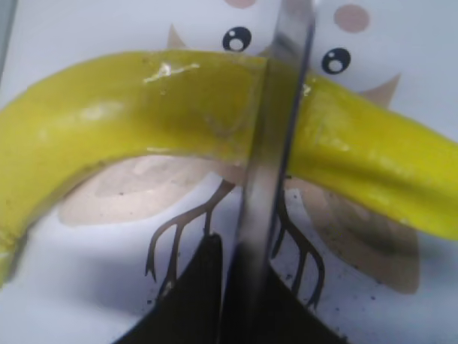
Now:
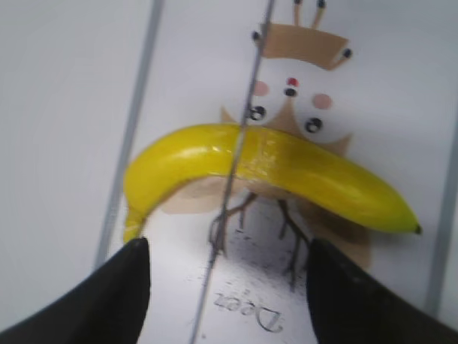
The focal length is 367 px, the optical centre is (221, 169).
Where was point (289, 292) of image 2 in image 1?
hidden
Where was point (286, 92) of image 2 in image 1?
out of view
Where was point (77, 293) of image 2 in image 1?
on the gripper
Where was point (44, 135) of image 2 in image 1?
out of view
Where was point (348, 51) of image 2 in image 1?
out of view
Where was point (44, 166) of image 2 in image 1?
out of view
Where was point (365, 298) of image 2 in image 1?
on the gripper
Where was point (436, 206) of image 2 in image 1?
out of view
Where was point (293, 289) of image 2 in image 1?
hidden
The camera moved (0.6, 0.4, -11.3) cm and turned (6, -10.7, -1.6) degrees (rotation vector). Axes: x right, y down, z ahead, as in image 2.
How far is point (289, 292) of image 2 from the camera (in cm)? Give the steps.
Same point in image 1: hidden, so can't triangulate
Depth by eye: about 24.6 cm
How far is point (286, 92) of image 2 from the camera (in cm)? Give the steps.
Same point in image 1: out of view, so can't triangulate
Depth by eye: about 25.5 cm
